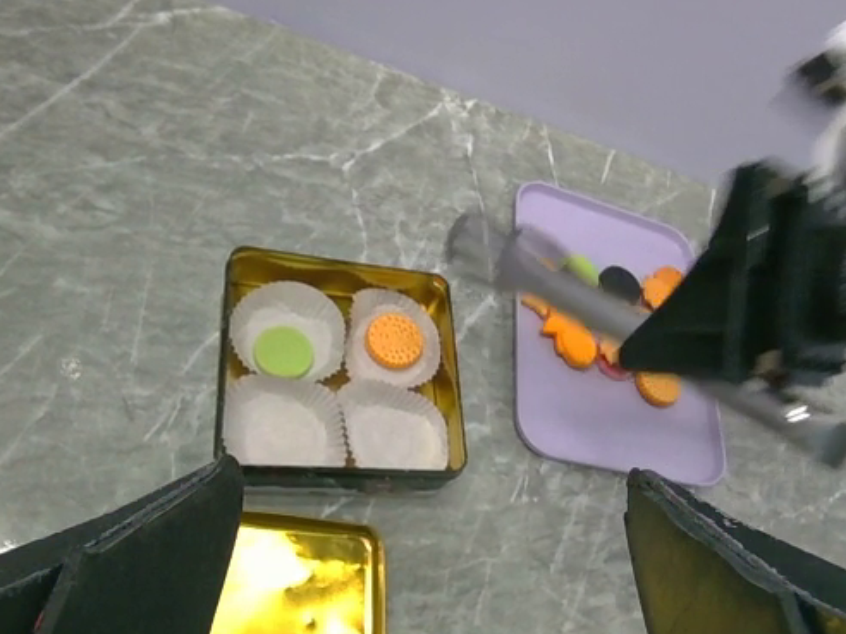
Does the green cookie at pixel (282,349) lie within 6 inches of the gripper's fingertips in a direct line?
No

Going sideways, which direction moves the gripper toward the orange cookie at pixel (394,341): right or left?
left

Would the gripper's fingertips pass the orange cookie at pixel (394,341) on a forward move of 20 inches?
Yes

